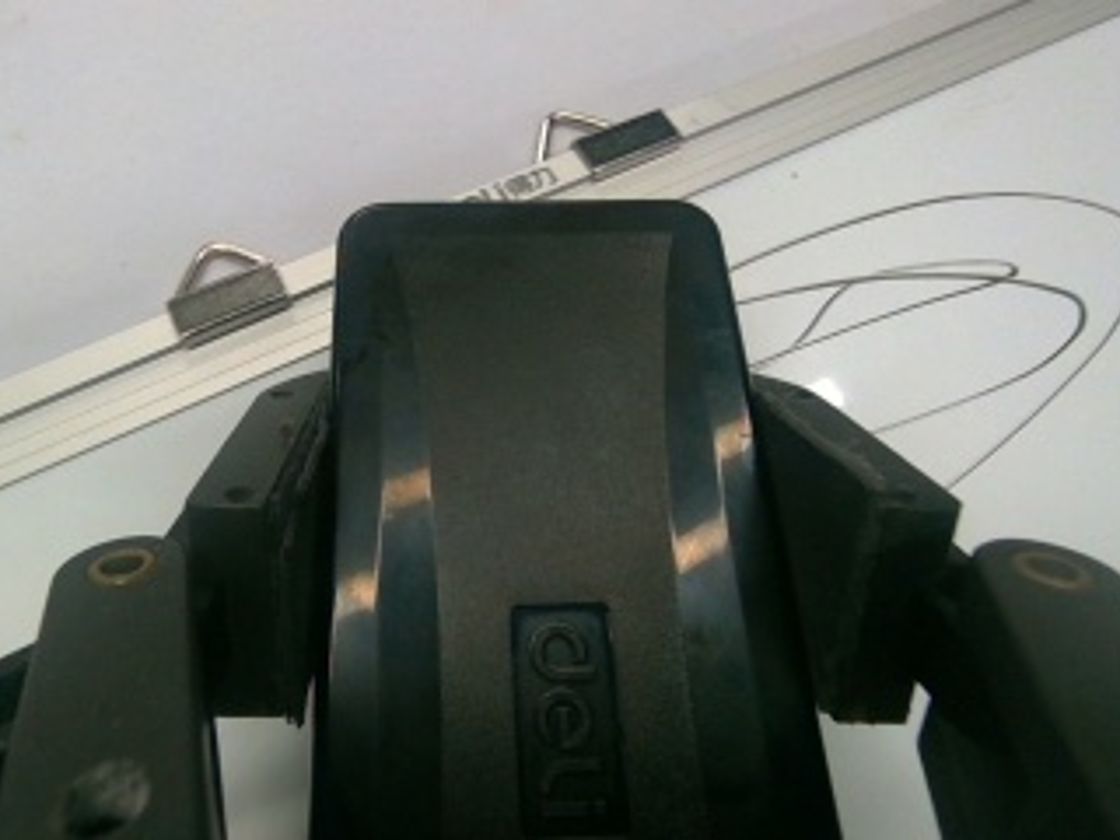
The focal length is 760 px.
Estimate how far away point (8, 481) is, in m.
0.113
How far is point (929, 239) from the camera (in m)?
0.135
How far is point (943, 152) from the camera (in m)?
0.143
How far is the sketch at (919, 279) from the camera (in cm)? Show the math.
Real span ≈ 4.6 cm
Endpoints: (831, 226), (1077, 373)
Span in the image = √((1077 − 831)² + (373 − 226)²) = 287 px
Depth = focal length × real span ÷ span in the image = 760 × 4.6 ÷ 287 = 12.2 cm
